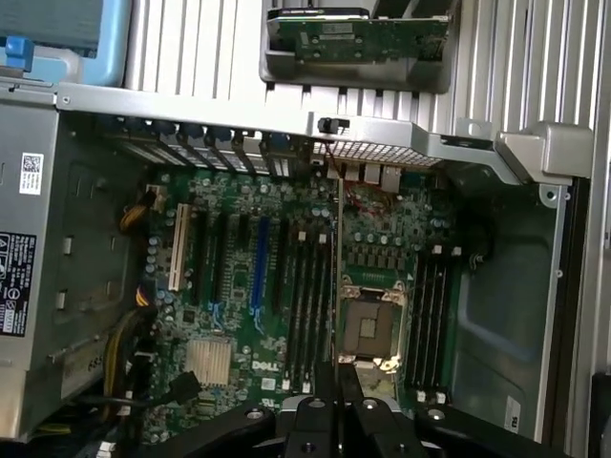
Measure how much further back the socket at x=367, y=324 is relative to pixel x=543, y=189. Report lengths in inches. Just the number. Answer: 5.7
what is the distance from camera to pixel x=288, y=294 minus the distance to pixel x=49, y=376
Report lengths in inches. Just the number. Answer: 5.1
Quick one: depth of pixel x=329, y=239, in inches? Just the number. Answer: 15.0
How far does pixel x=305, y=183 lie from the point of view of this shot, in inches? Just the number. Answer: 15.2
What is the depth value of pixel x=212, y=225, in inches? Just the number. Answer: 15.1
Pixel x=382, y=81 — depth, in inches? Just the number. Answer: 15.9
